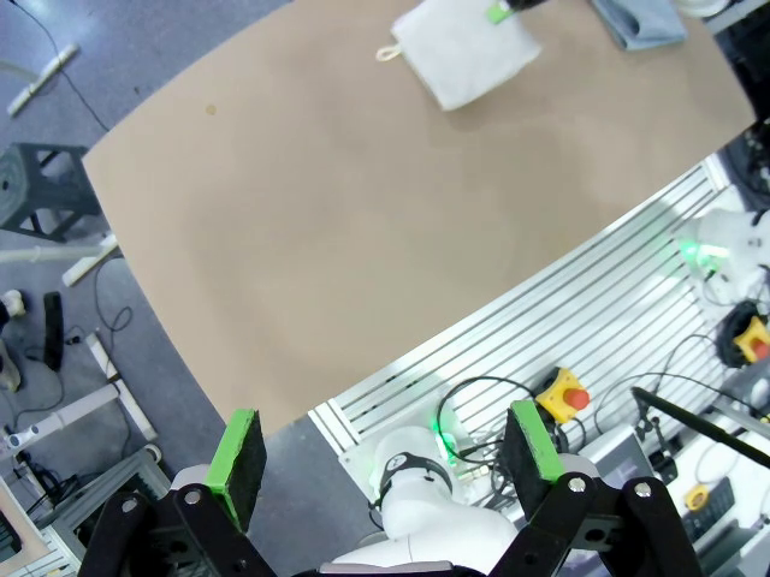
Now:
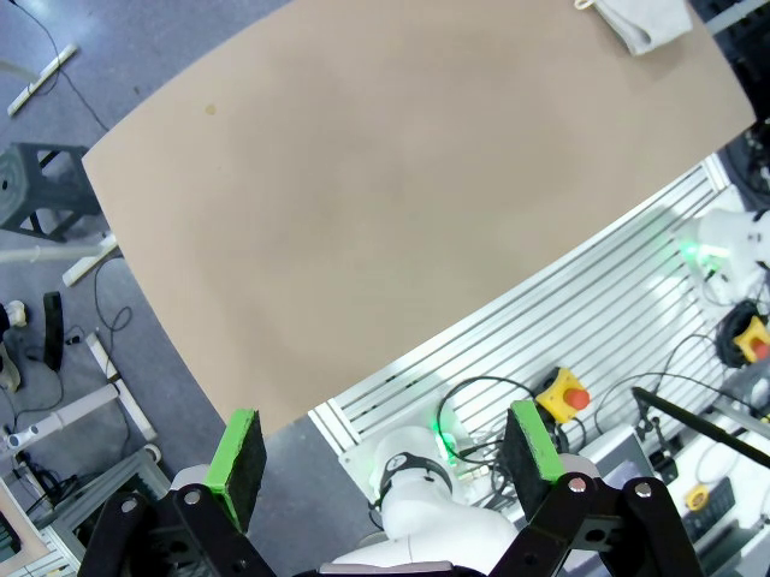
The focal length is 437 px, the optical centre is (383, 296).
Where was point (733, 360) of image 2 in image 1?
[733, 360]
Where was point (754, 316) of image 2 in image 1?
[754, 316]
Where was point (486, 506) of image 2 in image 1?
[486, 506]
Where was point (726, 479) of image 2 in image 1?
[725, 479]
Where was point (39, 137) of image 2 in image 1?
[39, 138]
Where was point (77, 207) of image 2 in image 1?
[77, 207]
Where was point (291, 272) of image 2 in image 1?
[291, 272]
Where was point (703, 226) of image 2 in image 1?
[703, 226]
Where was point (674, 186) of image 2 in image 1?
[674, 186]
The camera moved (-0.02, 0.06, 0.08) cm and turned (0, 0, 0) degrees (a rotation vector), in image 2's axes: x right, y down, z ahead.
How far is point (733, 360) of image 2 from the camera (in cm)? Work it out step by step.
Same point in image 1: (733, 360)
Lens distortion: too large to triangulate
Depth ≈ 78.1 cm
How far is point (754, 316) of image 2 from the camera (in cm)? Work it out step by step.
Same point in image 1: (754, 316)
Lens distortion: too large to triangulate
Depth ≈ 74.0 cm
